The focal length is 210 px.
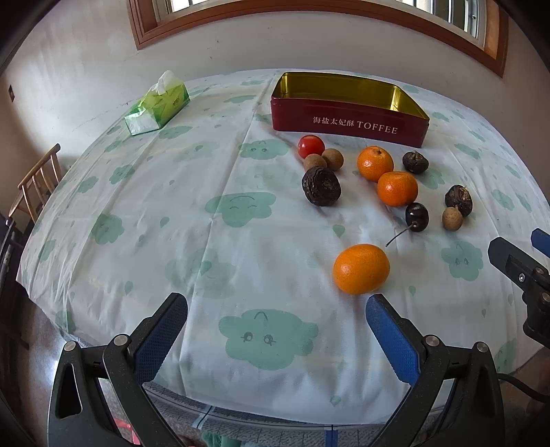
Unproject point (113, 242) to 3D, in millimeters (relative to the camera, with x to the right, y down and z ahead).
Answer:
(-188, 11, 192)

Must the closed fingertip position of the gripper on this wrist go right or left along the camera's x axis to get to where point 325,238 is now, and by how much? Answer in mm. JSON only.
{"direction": "right", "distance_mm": 42}

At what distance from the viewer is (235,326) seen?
5.55 inches

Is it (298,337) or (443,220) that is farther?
(443,220)

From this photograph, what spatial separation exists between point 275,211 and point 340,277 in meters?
0.090

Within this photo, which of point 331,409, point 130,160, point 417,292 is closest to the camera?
point 331,409

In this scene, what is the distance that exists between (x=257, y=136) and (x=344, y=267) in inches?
8.81

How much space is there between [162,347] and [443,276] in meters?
0.216

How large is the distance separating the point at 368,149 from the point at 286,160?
96 millimetres

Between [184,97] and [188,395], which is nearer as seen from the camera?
[188,395]

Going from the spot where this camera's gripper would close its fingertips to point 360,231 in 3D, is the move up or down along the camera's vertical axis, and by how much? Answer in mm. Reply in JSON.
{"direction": "up", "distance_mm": 36}

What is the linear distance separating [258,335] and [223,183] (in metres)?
0.160

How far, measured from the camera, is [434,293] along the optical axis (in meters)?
0.139

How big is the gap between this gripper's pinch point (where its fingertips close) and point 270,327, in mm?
34

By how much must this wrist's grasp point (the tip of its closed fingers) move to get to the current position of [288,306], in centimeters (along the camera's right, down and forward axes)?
(0.9, 1.9, 1.7)

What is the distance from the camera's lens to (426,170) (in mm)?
223

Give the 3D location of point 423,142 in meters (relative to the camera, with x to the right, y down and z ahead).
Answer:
(0.238, -0.146, 0.260)

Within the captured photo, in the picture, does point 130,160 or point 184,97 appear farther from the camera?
point 184,97

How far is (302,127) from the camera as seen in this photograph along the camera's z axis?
26.9 centimetres

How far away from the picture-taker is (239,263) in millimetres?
170

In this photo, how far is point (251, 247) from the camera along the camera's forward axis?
0.178 metres

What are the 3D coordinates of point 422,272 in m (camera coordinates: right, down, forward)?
(0.127, 0.035, 0.150)

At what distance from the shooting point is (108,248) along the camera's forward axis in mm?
188

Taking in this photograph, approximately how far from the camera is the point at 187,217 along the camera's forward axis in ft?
0.662

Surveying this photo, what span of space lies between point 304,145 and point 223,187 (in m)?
0.100

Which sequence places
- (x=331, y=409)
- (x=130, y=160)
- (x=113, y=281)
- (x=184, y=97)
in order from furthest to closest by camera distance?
(x=184, y=97) > (x=130, y=160) > (x=113, y=281) > (x=331, y=409)

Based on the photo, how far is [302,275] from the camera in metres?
0.160
